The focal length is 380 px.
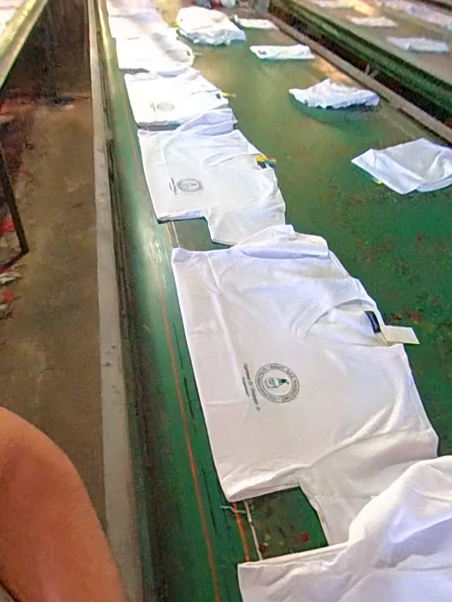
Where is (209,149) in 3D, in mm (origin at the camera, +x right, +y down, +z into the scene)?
(-57, -508, 1243)

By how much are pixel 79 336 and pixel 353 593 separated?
5.113ft

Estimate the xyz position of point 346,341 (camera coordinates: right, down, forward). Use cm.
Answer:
(22.7, 7.5, 74.6)

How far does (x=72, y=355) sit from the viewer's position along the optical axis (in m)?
1.75

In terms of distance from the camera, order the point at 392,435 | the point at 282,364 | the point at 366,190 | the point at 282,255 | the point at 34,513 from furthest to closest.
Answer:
the point at 366,190, the point at 282,255, the point at 282,364, the point at 392,435, the point at 34,513

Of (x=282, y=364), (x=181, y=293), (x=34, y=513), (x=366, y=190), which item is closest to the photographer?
(x=34, y=513)

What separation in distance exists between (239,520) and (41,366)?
1.46 metres

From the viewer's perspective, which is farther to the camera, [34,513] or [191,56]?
[191,56]

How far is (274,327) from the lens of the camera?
29.41 inches

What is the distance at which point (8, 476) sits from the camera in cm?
32.4

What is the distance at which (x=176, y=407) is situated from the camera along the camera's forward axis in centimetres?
65.0

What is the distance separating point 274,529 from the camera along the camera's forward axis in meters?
0.54

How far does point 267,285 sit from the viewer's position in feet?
2.67

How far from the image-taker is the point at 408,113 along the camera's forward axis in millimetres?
1514

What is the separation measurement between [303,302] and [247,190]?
424 millimetres

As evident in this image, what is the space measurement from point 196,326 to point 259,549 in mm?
357

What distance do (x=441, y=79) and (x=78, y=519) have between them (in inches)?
103.71

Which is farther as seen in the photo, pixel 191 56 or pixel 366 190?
pixel 191 56

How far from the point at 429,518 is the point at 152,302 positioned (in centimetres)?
57.4

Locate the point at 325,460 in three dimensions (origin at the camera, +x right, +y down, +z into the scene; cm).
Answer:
(14.6, 23.5, 59.4)

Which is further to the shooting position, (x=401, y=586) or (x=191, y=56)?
(x=191, y=56)

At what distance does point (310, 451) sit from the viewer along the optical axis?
60.0cm

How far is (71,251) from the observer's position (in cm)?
209.5
